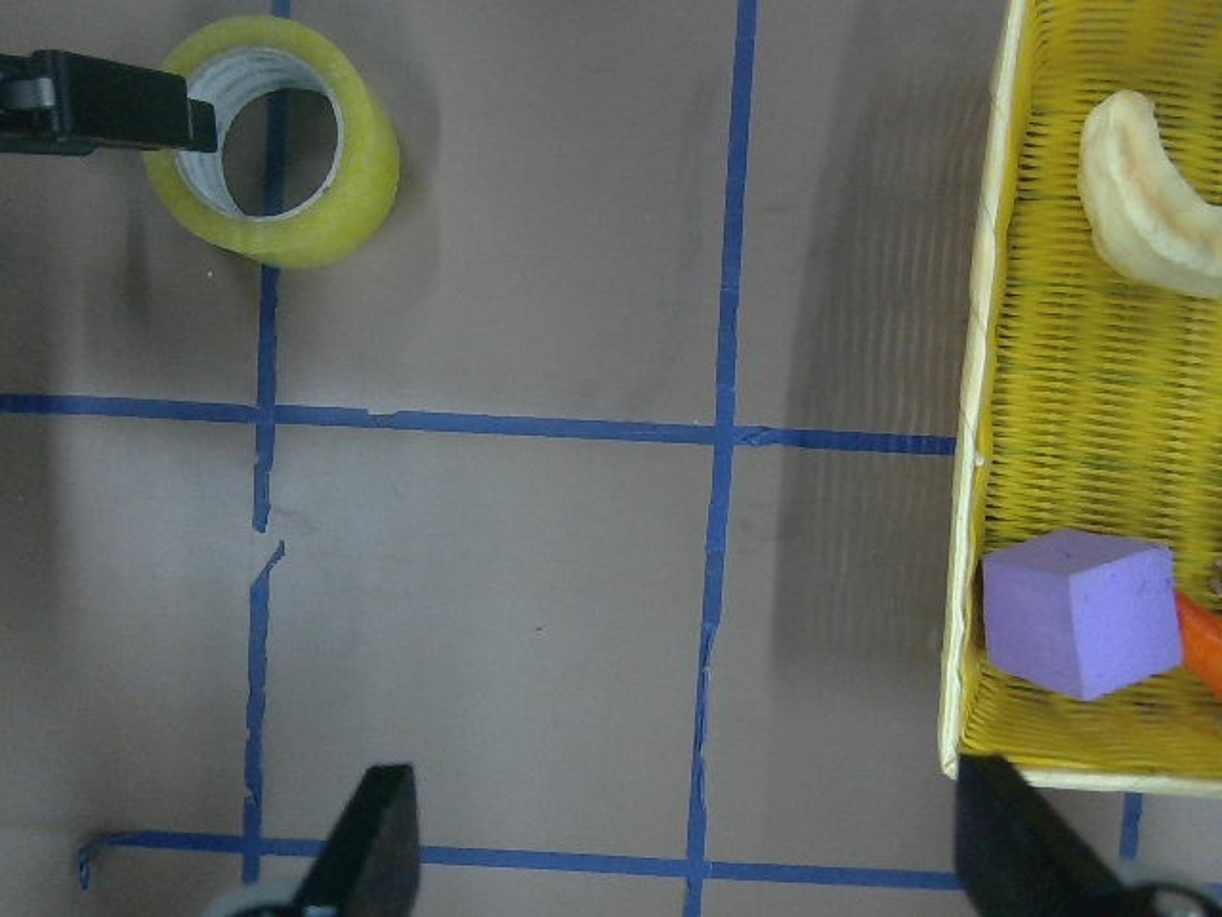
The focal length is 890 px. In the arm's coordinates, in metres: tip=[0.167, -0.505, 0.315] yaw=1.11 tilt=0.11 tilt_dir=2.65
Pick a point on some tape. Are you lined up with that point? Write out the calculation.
Tape: pixel (239, 58)
Going straight down, the gripper lands at: (642, 573)
Error right in the image ≈ -0.186 m
Error up in the image ≈ 0.254 m
Image right, in the arm's axes = (cos(yaw), sin(yaw)) = (cos(1.11), sin(1.11)) = (0.445, 0.896)
Image up, in the arm's axes = (-sin(yaw), cos(yaw)) = (-0.896, 0.445)
Move = error right * image right + error up * image up = -0.186 * (0.445, 0.896) + 0.254 * (-0.896, 0.445) = (-0.310, -0.054) m
Target = tip + move = (0.167, -0.505) + (-0.310, -0.054) = (-0.143, -0.559) m
Distance to move = sqrt((-0.310)^2 + (-0.054)^2) = 0.315 m
Lined up (within 0.02 m)? 0.315 >= 0.02, so no
